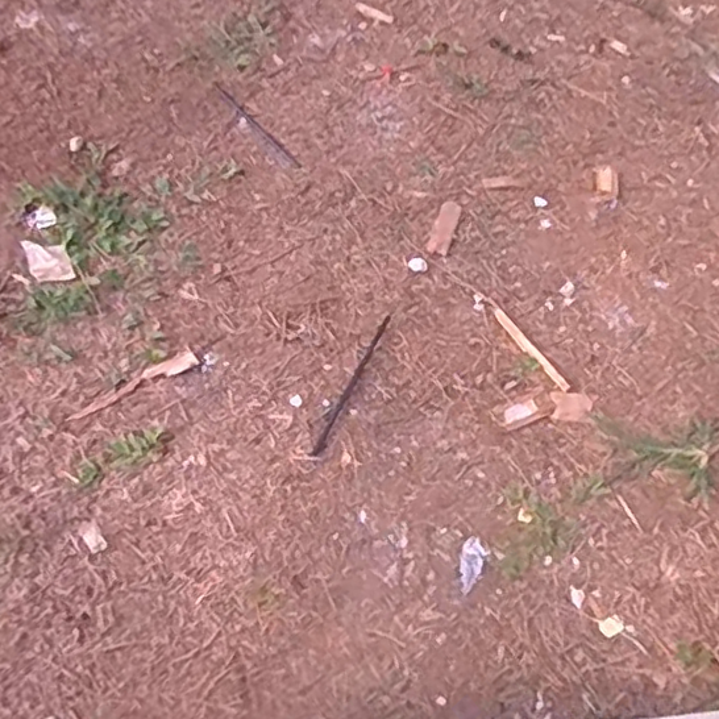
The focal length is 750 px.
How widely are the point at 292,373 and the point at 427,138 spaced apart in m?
0.392

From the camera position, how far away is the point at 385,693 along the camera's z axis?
2.179 ft

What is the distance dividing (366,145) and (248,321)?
306mm

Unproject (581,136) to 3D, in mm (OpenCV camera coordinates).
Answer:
(302, -303, 1015)

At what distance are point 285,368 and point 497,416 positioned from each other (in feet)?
0.776

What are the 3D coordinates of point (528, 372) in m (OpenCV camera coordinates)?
(0.189, 0.014, 0.836)

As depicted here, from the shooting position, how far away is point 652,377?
0.835 metres

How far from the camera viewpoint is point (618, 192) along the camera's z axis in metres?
0.962

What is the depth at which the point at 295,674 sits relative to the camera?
67.0 cm

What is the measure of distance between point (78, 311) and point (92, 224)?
11.7 centimetres

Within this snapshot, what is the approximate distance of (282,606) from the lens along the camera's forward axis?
693 millimetres

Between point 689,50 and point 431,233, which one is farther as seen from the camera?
point 689,50

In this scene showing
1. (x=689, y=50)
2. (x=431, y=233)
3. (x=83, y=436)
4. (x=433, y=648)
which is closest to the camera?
(x=433, y=648)

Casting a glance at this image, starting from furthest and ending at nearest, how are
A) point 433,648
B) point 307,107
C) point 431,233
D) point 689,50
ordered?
point 689,50 → point 307,107 → point 431,233 → point 433,648

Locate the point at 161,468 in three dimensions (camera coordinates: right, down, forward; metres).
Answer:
(-0.199, 0.109, 0.749)

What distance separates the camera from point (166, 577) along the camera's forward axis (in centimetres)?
70.2

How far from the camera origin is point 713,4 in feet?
3.899

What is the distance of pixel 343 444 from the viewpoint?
0.776 metres

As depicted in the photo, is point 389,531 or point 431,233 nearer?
point 389,531

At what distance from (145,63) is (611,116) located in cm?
64.5

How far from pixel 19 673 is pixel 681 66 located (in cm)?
114.4

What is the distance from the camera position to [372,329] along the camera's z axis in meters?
0.847

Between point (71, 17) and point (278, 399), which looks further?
point (71, 17)
